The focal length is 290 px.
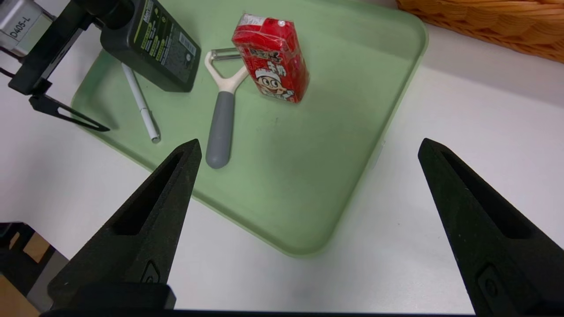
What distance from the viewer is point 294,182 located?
288 mm

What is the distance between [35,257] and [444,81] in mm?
632

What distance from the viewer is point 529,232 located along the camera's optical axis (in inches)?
2.87

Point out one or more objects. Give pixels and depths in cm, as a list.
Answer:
- grey handle (220, 123): 30.4 cm
- red drink carton (273, 65): 25.0 cm
- orange basket (484, 21): 24.3 cm

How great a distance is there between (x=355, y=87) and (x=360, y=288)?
7.61 inches

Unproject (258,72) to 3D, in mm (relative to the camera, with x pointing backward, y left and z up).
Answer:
(-271, 24, 83)

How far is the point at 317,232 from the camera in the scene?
0.272 m

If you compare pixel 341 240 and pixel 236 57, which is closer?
pixel 341 240

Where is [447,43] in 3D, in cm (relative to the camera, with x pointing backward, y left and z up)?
(-28.3, -16.3, 11.6)

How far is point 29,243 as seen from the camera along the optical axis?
0.468 meters

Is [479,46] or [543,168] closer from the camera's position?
[543,168]

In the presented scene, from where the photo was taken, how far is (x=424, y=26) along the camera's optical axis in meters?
0.278

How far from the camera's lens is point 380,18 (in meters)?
0.302

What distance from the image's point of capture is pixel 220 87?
0.320 m

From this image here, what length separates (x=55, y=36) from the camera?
0.909ft

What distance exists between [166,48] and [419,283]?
328mm

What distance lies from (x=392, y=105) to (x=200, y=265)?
254mm

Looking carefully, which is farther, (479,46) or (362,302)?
(479,46)
